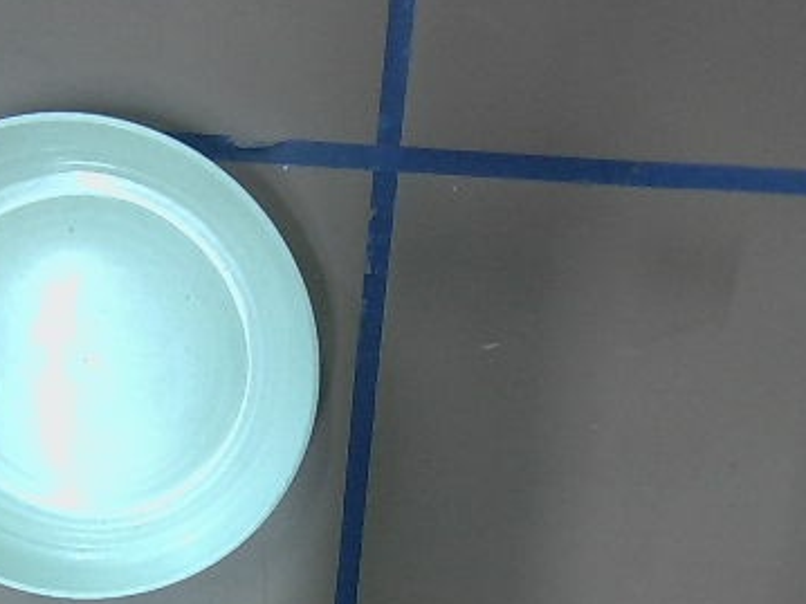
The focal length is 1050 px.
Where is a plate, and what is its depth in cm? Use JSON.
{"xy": [72, 351], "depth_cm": 43.4}
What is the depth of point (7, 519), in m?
0.448
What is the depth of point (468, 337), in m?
0.439
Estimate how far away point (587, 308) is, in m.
0.435
